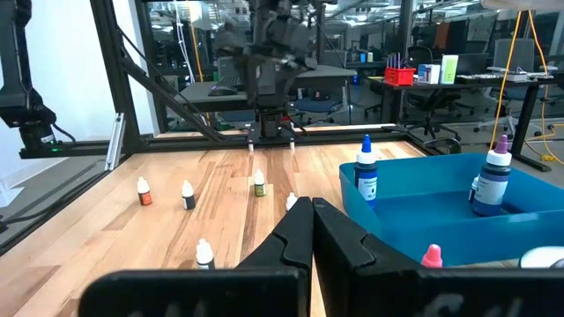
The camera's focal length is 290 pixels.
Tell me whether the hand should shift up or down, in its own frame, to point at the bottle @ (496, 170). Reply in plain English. In gripper coordinates, pointing straight at the bottle @ (496, 170) requires the gripper to move down.
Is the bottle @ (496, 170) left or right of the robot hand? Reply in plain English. Relative to the end effector, the bottle @ (496, 170) falls on the right.
